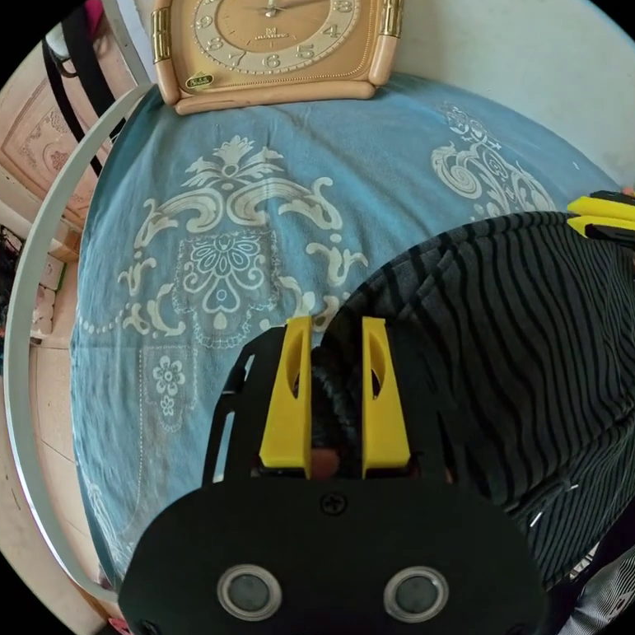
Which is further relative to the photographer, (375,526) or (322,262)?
(322,262)

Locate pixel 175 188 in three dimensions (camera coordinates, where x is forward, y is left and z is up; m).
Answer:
(0.234, 0.178, 0.161)

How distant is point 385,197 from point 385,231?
45mm

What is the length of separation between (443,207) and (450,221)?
20mm

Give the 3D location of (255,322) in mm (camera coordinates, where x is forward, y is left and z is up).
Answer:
(195, 53, -4)

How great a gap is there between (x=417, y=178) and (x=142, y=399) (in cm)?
37.8

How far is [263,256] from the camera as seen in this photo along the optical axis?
0.209 metres

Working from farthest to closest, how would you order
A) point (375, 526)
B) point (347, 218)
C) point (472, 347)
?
point (347, 218) > point (472, 347) > point (375, 526)

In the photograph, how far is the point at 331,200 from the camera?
0.224m

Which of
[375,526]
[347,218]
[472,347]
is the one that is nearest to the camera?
[375,526]

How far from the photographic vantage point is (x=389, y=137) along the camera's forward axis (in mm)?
248

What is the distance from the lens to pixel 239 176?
234 mm

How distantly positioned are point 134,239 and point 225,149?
0.522 ft

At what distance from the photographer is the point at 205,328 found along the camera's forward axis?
19.4cm

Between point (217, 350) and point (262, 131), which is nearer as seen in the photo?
point (217, 350)

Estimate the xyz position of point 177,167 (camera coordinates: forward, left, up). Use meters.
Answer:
(0.243, 0.189, 0.201)

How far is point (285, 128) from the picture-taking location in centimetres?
25.3

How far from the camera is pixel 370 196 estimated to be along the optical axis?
224 millimetres

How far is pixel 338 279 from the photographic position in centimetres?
20.3

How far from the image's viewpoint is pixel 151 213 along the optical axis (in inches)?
8.88

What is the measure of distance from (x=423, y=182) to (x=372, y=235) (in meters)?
0.108

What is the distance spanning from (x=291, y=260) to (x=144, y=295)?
15.8 centimetres
